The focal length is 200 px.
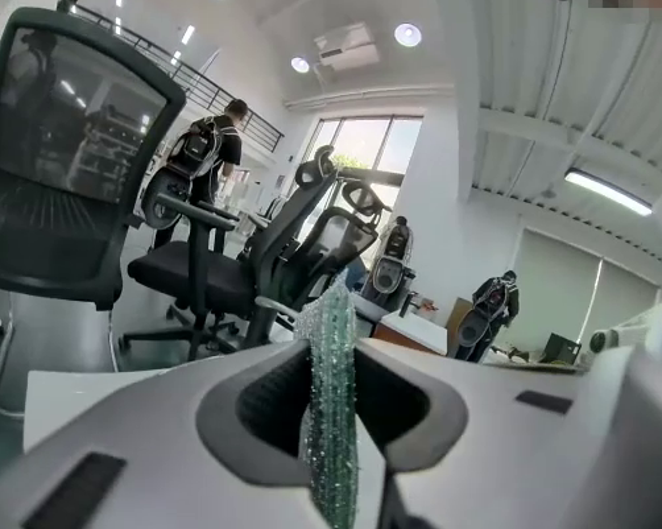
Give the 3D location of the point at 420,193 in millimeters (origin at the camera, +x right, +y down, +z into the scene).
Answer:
(1745, -1360, 3532)

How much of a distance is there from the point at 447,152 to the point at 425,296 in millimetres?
2823

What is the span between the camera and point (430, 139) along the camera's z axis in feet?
11.187

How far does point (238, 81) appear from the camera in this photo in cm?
362.0

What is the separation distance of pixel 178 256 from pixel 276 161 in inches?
241.90

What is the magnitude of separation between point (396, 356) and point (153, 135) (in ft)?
1.843

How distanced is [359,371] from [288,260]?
3.160 feet

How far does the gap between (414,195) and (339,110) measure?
3513mm

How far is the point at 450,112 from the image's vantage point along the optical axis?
124.01 inches

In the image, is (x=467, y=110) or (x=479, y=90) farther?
(x=467, y=110)

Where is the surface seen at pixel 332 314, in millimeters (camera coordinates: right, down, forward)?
(1, 23, 92)

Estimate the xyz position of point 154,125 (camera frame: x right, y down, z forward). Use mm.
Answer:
(-379, -287, 276)

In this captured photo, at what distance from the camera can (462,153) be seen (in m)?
1.971

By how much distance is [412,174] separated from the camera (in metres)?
3.623

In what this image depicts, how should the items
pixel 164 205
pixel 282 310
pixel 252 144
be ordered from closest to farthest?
pixel 282 310 → pixel 164 205 → pixel 252 144

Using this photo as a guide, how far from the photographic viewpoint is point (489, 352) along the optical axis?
103.75 inches

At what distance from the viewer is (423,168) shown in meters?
3.492

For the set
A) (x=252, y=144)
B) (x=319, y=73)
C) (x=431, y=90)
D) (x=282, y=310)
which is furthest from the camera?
(x=252, y=144)

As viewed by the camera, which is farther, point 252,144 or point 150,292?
point 252,144

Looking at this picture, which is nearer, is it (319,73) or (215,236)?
(215,236)

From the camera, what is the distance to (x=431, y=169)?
341.4 cm

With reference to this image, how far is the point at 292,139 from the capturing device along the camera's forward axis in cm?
547.8

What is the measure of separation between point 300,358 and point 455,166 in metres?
4.329
